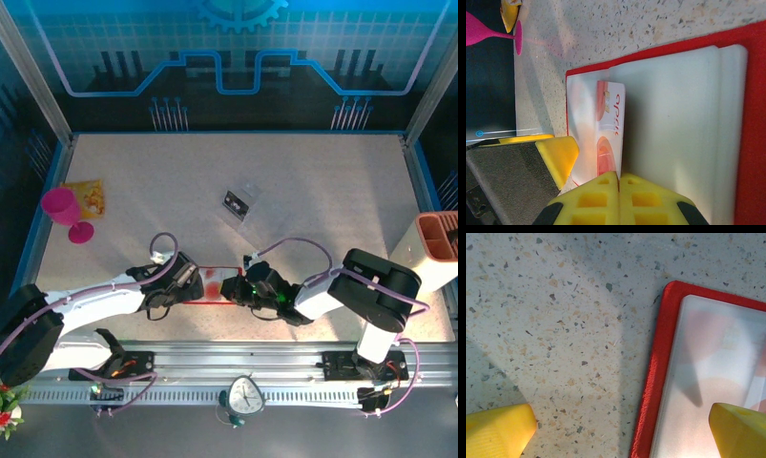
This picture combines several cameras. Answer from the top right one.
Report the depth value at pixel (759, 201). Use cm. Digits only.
5.6

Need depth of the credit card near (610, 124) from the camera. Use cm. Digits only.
9.9

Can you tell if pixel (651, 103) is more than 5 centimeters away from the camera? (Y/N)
Y

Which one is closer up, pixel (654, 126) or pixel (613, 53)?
pixel (654, 126)

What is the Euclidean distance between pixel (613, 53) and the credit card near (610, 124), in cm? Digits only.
5.0

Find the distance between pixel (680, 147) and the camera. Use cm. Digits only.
7.8

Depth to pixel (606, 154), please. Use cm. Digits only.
10.5

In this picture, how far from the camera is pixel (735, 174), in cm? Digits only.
6.1

